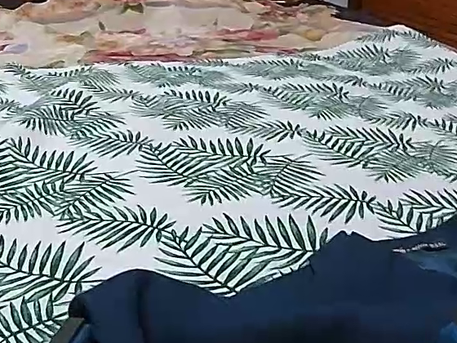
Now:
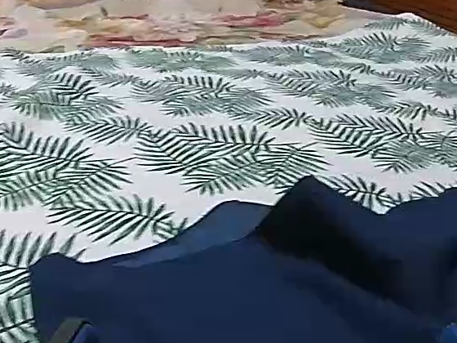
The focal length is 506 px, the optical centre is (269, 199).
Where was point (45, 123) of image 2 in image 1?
[50, 138]
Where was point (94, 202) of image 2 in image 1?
[100, 212]
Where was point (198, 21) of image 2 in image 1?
[194, 35]
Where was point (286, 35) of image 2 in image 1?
[281, 49]
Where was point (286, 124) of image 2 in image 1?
[281, 136]
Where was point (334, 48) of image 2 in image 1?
[327, 61]
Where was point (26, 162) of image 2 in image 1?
[34, 175]
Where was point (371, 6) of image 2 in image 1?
[364, 18]
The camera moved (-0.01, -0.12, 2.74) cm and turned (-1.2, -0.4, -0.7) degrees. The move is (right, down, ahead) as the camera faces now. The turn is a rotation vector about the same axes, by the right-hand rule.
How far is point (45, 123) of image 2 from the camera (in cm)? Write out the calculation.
Match in image 1: (50, 138)
Lens distortion: too large to triangulate
Depth ≈ 56.1 cm
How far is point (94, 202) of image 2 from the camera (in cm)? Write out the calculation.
Match in image 1: (100, 212)
Lens distortion: too large to triangulate
Depth ≈ 42.1 cm
